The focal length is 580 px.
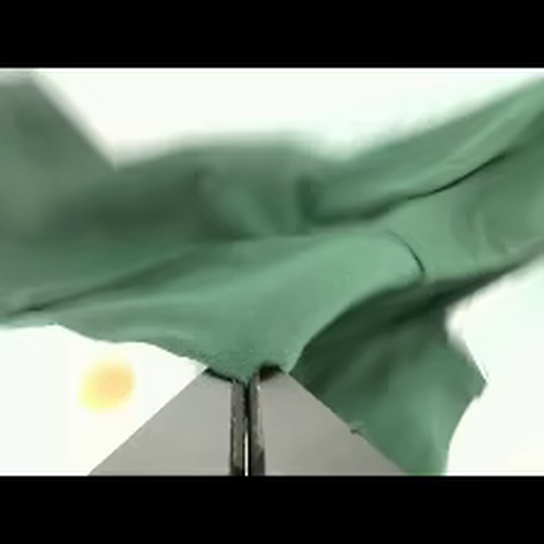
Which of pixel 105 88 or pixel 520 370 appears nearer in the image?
pixel 105 88

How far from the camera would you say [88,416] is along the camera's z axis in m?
0.37

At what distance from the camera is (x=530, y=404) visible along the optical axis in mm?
542

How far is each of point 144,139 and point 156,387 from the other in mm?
160

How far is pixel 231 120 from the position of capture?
37.6cm

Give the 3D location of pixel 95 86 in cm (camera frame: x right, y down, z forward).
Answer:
(-9.0, -11.2, 33.3)

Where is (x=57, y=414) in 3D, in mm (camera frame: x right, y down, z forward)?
(-122, 83, 364)

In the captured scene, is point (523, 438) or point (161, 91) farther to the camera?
point (523, 438)

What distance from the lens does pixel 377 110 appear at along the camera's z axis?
42.3 centimetres

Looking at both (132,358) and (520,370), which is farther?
(520,370)

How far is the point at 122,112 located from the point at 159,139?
0.088 feet

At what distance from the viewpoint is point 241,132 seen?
14.99 inches

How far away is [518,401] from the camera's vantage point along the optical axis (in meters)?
0.54

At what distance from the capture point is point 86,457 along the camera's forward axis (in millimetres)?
376

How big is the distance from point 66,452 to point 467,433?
1.106ft

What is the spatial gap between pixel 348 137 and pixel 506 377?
0.27m

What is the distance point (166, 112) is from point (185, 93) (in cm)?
1.7

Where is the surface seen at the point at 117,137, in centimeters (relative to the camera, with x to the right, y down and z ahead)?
(-8.0, -8.6, 34.7)

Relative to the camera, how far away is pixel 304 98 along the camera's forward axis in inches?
15.54

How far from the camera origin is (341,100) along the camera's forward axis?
1.339ft

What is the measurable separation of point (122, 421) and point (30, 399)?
0.196 feet
